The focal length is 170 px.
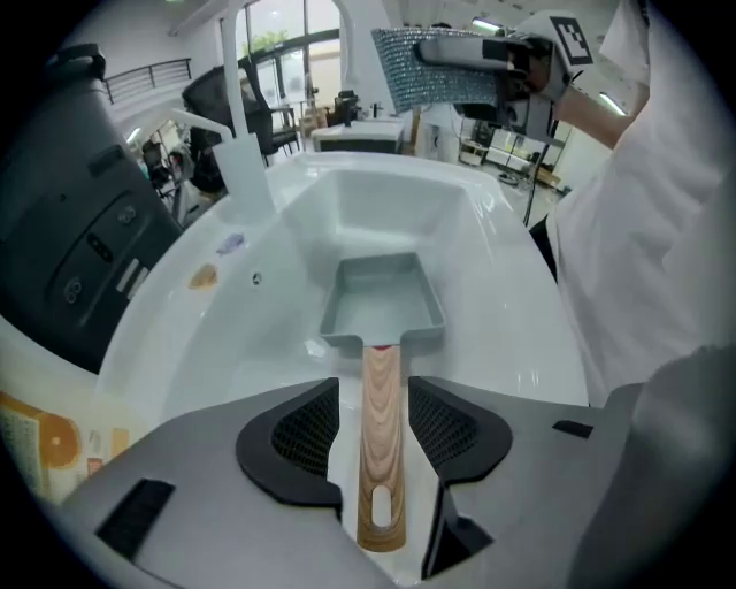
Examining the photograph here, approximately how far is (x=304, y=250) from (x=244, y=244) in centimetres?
12.0

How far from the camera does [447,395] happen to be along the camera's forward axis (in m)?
0.065

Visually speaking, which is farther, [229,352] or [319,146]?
[319,146]

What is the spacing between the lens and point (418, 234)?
1.245ft

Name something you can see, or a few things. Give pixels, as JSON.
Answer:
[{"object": "pan", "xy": [380, 303]}]

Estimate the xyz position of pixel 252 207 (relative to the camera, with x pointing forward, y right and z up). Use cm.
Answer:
(19.4, -16.3, 11.9)

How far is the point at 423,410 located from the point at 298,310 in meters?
0.259

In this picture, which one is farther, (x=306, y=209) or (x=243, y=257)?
(x=306, y=209)

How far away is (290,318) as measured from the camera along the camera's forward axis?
0.266m

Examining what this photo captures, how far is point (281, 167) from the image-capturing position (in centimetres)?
28.7

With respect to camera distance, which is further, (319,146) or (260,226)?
(319,146)

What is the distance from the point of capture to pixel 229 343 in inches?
6.32

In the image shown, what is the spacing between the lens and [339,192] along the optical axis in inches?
13.64

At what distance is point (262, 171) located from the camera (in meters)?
0.173

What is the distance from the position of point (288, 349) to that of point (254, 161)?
0.856ft

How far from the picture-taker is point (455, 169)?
29.0cm

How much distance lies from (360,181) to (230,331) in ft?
1.139

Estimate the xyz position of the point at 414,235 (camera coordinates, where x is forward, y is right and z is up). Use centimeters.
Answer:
(38.3, 9.6, 13.8)
